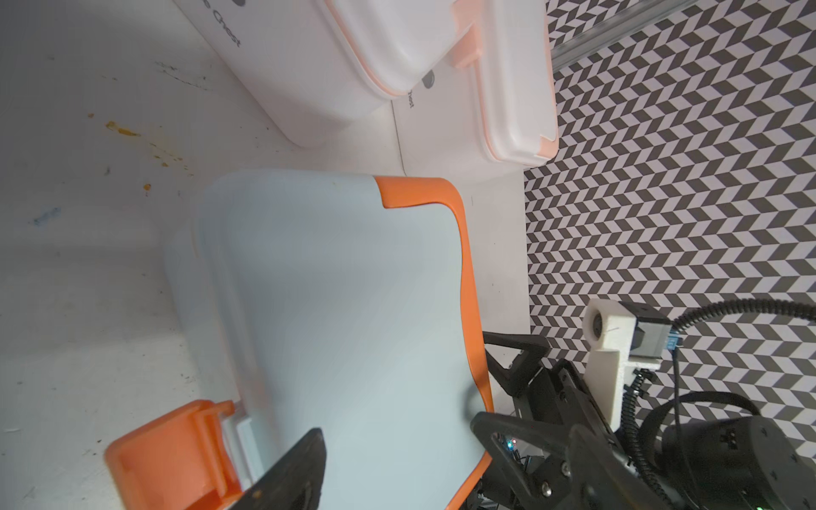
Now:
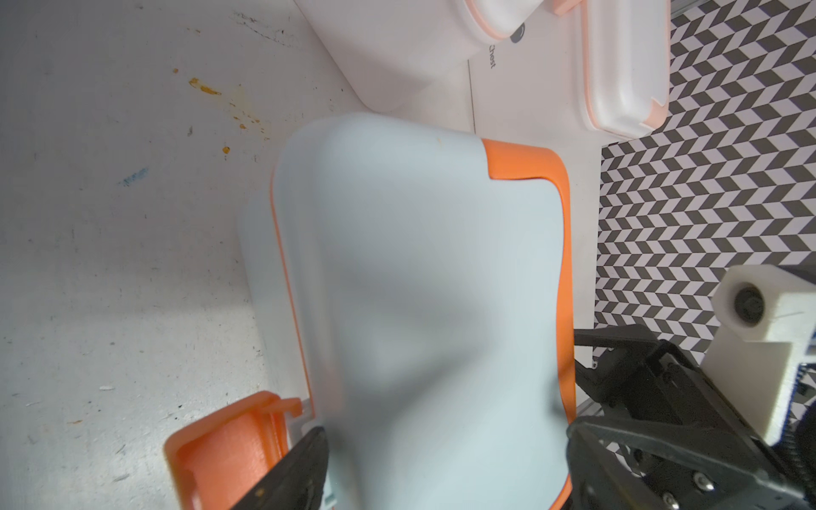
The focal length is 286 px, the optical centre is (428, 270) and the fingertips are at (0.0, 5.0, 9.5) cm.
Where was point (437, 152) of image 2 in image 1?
[330, 191]
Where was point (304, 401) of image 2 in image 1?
[236, 403]
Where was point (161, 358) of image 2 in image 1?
[76, 394]
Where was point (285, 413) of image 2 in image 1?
[219, 415]
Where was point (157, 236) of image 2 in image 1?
[71, 273]
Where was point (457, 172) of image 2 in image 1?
[355, 205]
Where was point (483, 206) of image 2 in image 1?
[381, 232]
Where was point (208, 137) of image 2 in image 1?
[127, 175]
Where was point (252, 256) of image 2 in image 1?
[178, 286]
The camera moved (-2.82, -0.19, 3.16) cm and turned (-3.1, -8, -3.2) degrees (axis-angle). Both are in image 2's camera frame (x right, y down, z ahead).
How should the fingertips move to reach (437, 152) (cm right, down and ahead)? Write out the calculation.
Match in image 1: (330, 191)
Lens distortion: small
With the camera's turn undone = (330, 191) rotated by (3.1, 8, 3.2) degrees = (376, 173)
Parallax in x = 376 - 437 = -61 px
Pixels from centre = 376 - 428 = -52 px
Depth = (focal length * move right - pixels from centre * move ahead) / parallax = (286 * (-2.82) - (-52) * 3.16) / (-61) = (-806.52 - (-164.32)) / (-61) = -642.2 / (-61) = 10.5 cm
Right of the camera ≈ 0.3 cm
Down from the camera ≈ -4.1 cm
Offset = (right, down, depth) - fingertips = (0.3, -4.1, 10.5) - (0.0, 5.0, 9.5) = (0.3, -9.1, 1.0) cm
Between the fingers? no
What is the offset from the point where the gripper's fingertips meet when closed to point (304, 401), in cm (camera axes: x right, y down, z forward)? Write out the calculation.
Match in image 1: (236, 403)
Lens distortion: small
With the camera's turn undone = (236, 403) rotated by (3.1, 8, 3.2) degrees = (287, 366)
Parallax in y = 366 - 401 = -35 px
Pixels from centre = 366 - 270 = 96 px
Depth = (focal length * move down - pixels from centre * move ahead) / parallax = (286 * (-0.19) - 96 * 3.16) / (-35) = (-54.34 - 303.36) / (-35) = -357.7 / (-35) = 10.2 cm
Right of the camera ≈ -4.5 cm
Down from the camera ≈ 4.4 cm
Offset = (right, down, depth) - fingertips = (-4.5, 4.4, 10.2) - (0.0, 5.0, 9.5) = (-4.5, -0.6, 0.7) cm
Between the fingers? maybe
